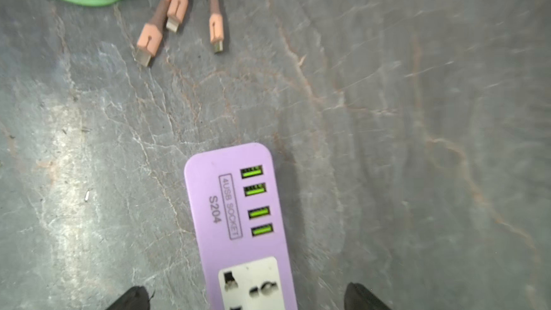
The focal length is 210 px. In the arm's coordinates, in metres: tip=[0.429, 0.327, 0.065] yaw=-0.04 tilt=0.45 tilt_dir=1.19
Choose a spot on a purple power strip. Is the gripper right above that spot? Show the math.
Purple power strip: pixel (228, 245)
Going straight down, the gripper lands at: (236, 268)
Error right in the picture ~ -0.004 m
Error up in the picture ~ 0.012 m
Picture right, in the arm's axes = (cos(yaw), sin(yaw)) = (cos(-0.04), sin(-0.04)) = (0.999, -0.040)
Picture up, in the arm's axes = (-sin(yaw), cos(yaw)) = (0.040, 0.999)
Move = error right * picture right + error up * picture up = -0.004 * (0.999, -0.040) + 0.012 * (0.040, 0.999) = (-0.004, 0.012) m
Goal = tip + move = (0.429, 0.327) + (-0.004, 0.012) = (0.425, 0.339) m
Length of the move = sqrt((-0.004)**2 + 0.012**2) = 0.013 m
Lined up (within 0.02 m)? 0.013 < 0.02, so yes
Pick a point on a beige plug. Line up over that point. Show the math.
Beige plug: pixel (178, 6)
Going straight down, the gripper lands at: (236, 268)
Error right in the picture ~ -0.033 m
Error up in the picture ~ 0.146 m
Picture right, in the arm's axes = (cos(yaw), sin(yaw)) = (cos(-0.04), sin(-0.04)) = (0.999, -0.040)
Picture up, in the arm's axes = (-sin(yaw), cos(yaw)) = (0.040, 0.999)
Move = error right * picture right + error up * picture up = -0.033 * (0.999, -0.040) + 0.146 * (0.040, 0.999) = (-0.027, 0.147) m
Goal = tip + move = (0.429, 0.327) + (-0.027, 0.147) = (0.402, 0.474) m
Length of the move = sqrt((-0.027)**2 + 0.147**2) = 0.149 m
Lined up before the move (within 0.02 m)? 0.149 >= 0.02, so no
